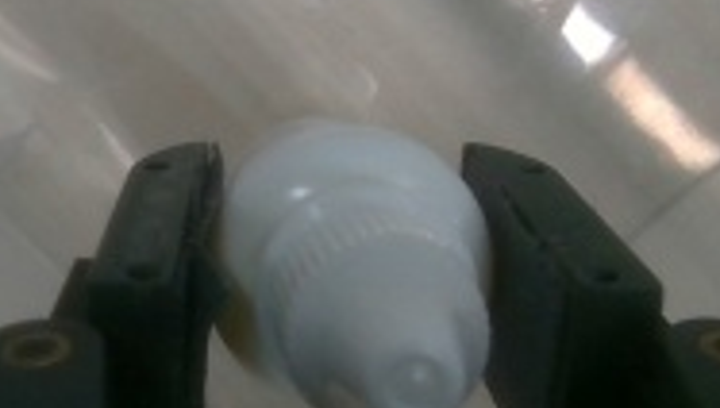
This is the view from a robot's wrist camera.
closer to viewer the surface at (386, 5) vs the surface at (363, 313) ... the surface at (363, 313)
depth of the surface at (614, 113) ... 6.3in
camera-to-surface at (148, 321) distance ... 2.9in
camera range to the surface at (125, 375) ... 2.9in
lens-to-surface at (633, 63) distance ... 6.2in
the surface at (506, 128) depth ... 6.3in
the surface at (386, 5)–the surface at (633, 63) distance ... 1.8in
